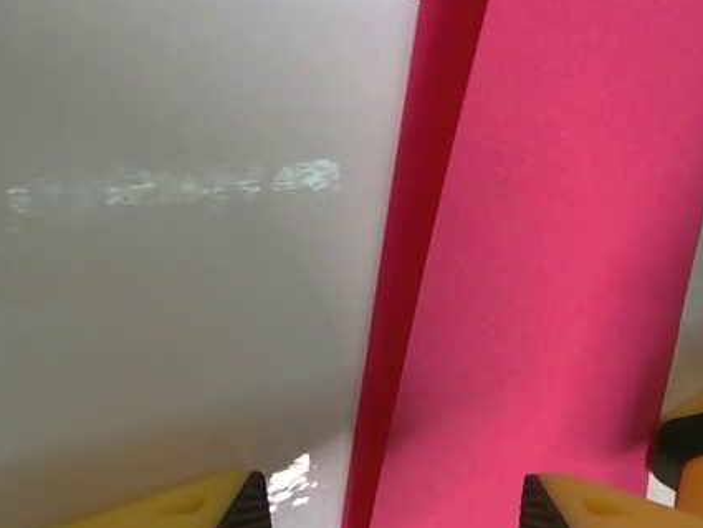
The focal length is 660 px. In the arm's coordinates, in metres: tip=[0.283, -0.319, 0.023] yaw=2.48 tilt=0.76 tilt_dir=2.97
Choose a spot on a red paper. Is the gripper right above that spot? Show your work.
Red paper: at (563, 247)
Where the gripper would land: (337, 468)
Error right in the picture ≈ 0.053 m
Error up in the picture ≈ 0.033 m
Picture right, in the arm's axes = (cos(yaw), sin(yaw)) = (cos(2.48), sin(2.48)) = (-0.789, 0.614)
Picture up, in the arm's axes = (-sin(yaw), cos(yaw)) = (-0.614, -0.789)
Move = error right × picture right + error up × picture up = 0.053 × (-0.789, 0.614) + 0.033 × (-0.614, -0.789) = (-0.062, 0.007) m
New position = tip + move = (0.283, -0.319) + (-0.062, 0.007) = (0.221, -0.312) m
Length of the move = √((-0.062)² + 0.007²) = 0.062 m
Lined up (within 0.02 m)? 0.062 ≥ 0.02, so no
